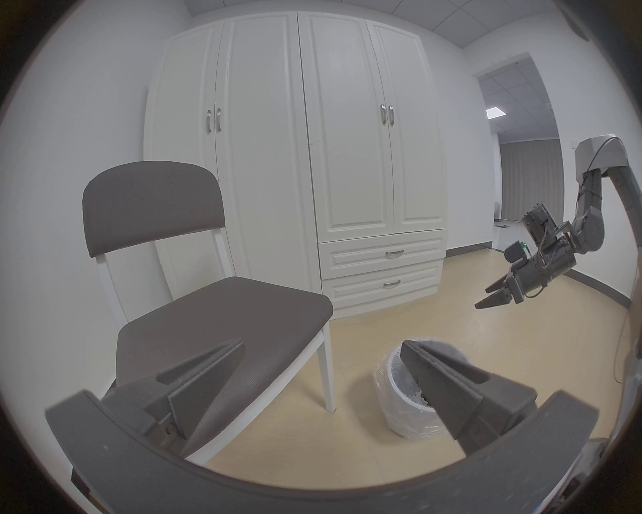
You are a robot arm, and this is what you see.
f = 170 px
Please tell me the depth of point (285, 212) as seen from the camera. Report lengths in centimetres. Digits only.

72.8

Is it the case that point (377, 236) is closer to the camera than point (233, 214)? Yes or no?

No

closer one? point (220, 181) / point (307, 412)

point (307, 412)

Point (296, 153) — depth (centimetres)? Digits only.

66.3

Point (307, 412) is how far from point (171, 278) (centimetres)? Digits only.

84.7

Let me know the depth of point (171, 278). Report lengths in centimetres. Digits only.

70.0

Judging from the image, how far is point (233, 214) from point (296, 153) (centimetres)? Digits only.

37.1

